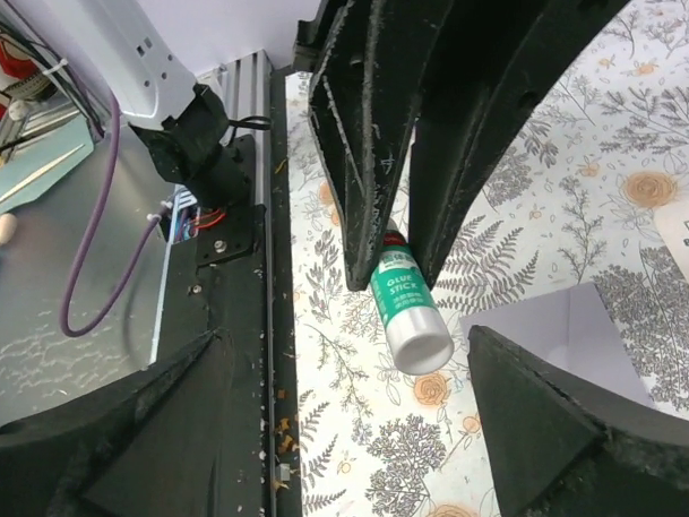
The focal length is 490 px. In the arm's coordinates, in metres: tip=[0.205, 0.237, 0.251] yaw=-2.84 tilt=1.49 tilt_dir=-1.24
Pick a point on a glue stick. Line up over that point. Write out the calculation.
Glue stick: pixel (415, 328)
Going straight down, the gripper lands at: (468, 494)
Offset right in the picture ≈ 0.020 m, ignoring height (the point only appears left of the landing spot because of the viewpoint)
Offset up in the picture ≈ 0.001 m
Picture right, in the arm's axes = (cos(yaw), sin(yaw)) = (cos(-2.84), sin(-2.84)) = (-0.955, -0.297)
Picture up, in the arm's axes = (-sin(yaw), cos(yaw)) = (0.297, -0.955)
Move = offset right × picture right + offset up × picture up = 0.020 × (-0.955, -0.297) + 0.001 × (0.297, -0.955) = (-0.019, -0.007) m
Goal = tip + move = (0.205, 0.237) + (-0.019, -0.007) = (0.186, 0.230) m
Distance to move = √((-0.019)² + (-0.007)²) = 0.02025 m
Already lined up (within 0.02 m)? 0.02025 ≥ 0.02, so no
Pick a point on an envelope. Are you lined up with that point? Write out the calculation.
Envelope: pixel (558, 325)
Going straight down, the gripper lands at: (468, 494)
Offset right in the picture ≈ 0.086 m
Offset up in the picture ≈ 0.117 m
Picture right, in the arm's axes = (cos(yaw), sin(yaw)) = (cos(-2.84), sin(-2.84)) = (-0.955, -0.297)
Picture up, in the arm's axes = (-sin(yaw), cos(yaw)) = (0.297, -0.955)
Move = offset right × picture right + offset up × picture up = 0.086 × (-0.955, -0.297) + 0.117 × (0.297, -0.955) = (-0.047, -0.137) m
Goal = tip + move = (0.205, 0.237) + (-0.047, -0.137) = (0.158, 0.100) m
Distance to move = √((-0.047)² + (-0.137)²) = 0.145 m
Lined up (within 0.02 m)? 0.145 ≥ 0.02, so no
